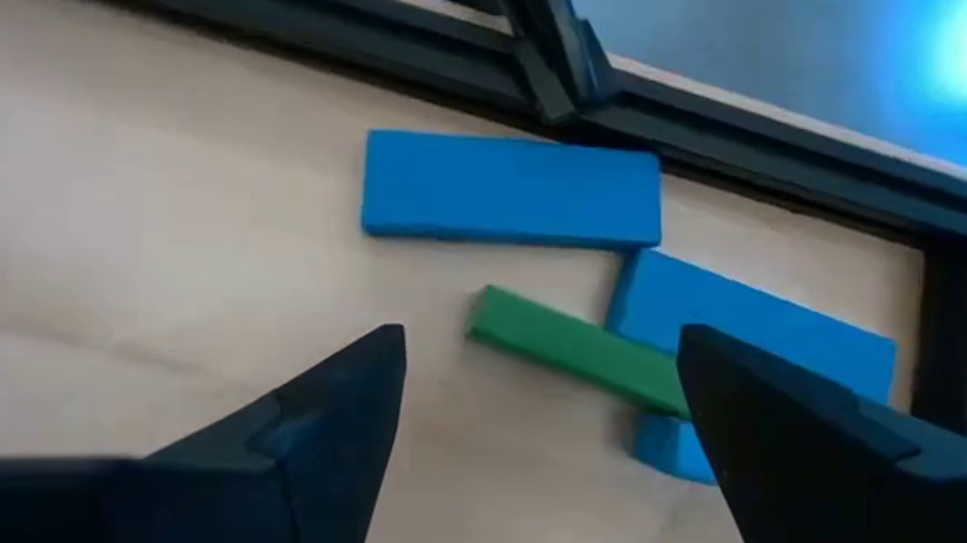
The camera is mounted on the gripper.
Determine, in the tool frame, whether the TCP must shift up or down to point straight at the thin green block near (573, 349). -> Down.
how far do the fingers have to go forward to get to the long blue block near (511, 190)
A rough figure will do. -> Approx. 7 centimeters.
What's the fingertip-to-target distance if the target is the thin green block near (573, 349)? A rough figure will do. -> Roughly 6 centimeters.
